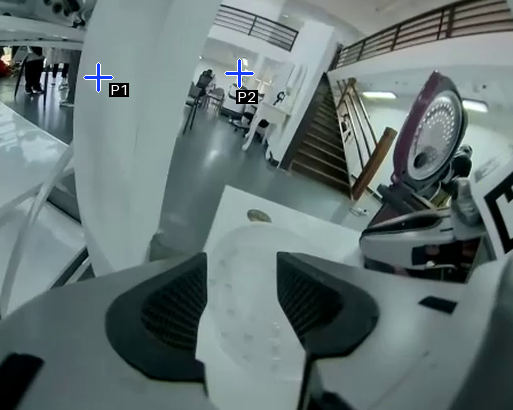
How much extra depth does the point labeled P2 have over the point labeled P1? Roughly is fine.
413 centimetres
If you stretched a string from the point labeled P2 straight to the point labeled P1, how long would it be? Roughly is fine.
559 centimetres
